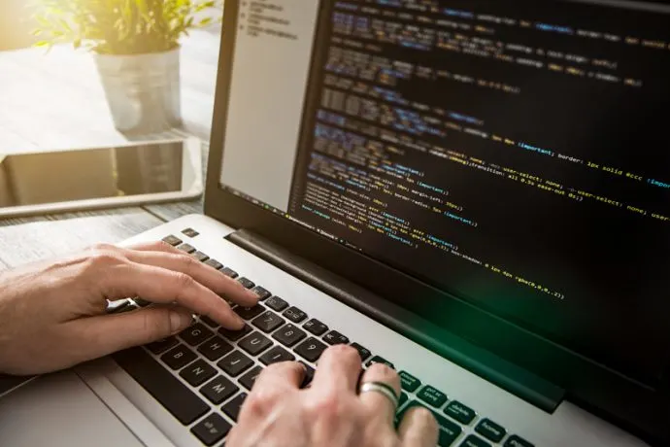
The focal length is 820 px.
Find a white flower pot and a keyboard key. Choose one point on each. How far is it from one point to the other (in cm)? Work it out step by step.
White flower pot: at (142, 90), depth ≈ 91.8 cm
Keyboard key: at (162, 385), depth ≈ 55.0 cm
Offset across the image ≈ 27.6 cm
Depth offset = 91.8 − 55.0 = 36.8 cm
Straight-line distance = √(offset across the image² + depth offset²) = √(27.6² + 36.8²) = 46.0 cm
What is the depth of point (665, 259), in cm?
48.9
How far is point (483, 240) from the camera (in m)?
0.556
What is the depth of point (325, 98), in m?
0.607
